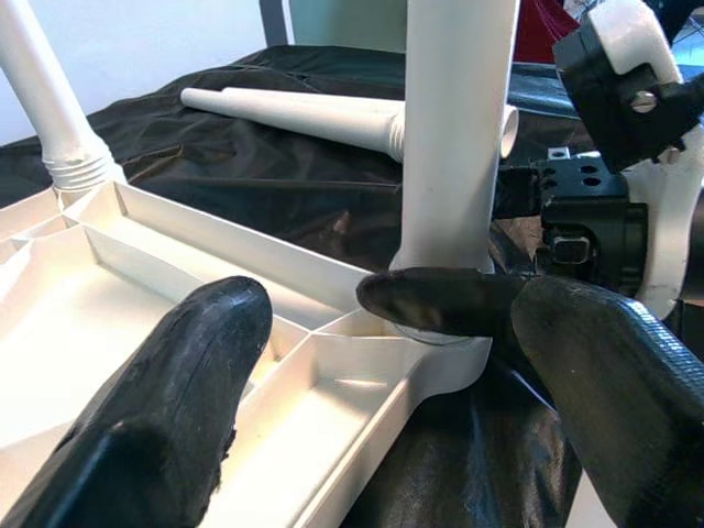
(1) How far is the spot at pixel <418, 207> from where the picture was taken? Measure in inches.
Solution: Close to 7.8 in.
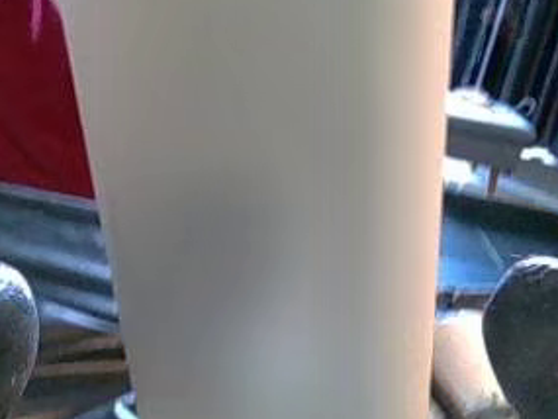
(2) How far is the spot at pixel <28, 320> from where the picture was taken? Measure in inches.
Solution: Close to 3.9 in.
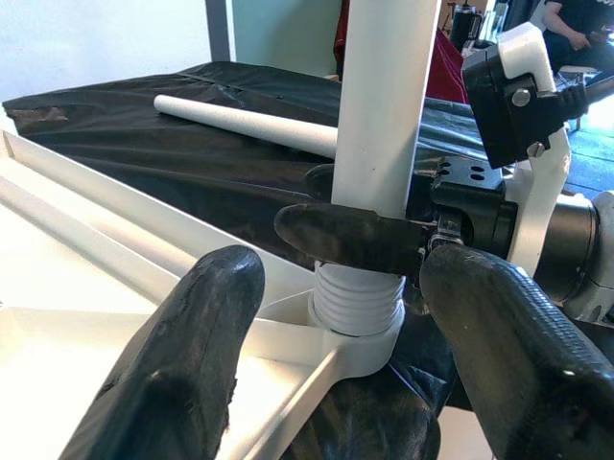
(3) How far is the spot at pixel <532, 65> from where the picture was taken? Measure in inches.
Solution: Close to 5.2 in.
